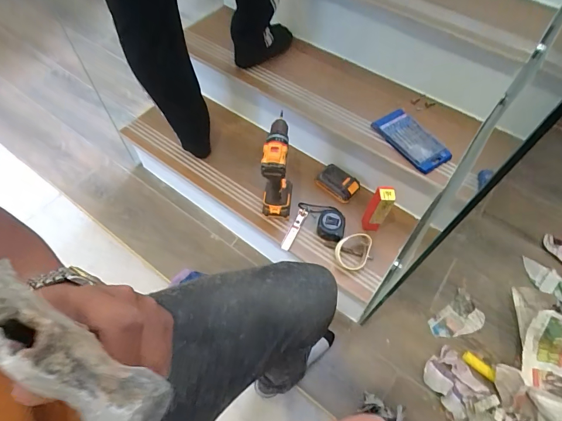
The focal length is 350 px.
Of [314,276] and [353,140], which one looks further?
[353,140]

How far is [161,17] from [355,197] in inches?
25.12

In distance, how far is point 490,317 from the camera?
106.8 centimetres

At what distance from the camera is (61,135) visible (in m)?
1.36

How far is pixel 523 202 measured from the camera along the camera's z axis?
4.381 ft

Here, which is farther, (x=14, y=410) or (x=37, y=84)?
(x=37, y=84)

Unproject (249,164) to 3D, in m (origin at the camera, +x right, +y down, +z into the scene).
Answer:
(-0.096, -0.138, 1.056)

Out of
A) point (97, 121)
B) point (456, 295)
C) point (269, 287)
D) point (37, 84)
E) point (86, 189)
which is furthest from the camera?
point (37, 84)

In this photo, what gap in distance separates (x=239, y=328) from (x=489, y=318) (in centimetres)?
92.9

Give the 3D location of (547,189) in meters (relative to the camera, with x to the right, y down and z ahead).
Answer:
(1.005, -0.081, 1.326)

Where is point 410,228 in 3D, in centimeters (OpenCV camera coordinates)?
(35.5, 5.1, 96.9)

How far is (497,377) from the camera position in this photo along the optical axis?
90.3 centimetres

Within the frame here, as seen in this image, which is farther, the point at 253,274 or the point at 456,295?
the point at 456,295

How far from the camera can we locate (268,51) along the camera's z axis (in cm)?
103.8

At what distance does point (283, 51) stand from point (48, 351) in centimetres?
103.3

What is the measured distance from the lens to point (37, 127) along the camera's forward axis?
1.37 m

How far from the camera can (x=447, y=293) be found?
1.09 meters

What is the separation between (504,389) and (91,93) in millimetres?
1700

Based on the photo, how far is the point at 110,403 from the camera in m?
0.12

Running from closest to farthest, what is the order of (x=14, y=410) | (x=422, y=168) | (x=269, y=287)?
(x=14, y=410)
(x=269, y=287)
(x=422, y=168)

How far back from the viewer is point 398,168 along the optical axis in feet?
2.84

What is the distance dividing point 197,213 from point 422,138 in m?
0.72

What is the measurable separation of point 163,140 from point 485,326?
1118 millimetres
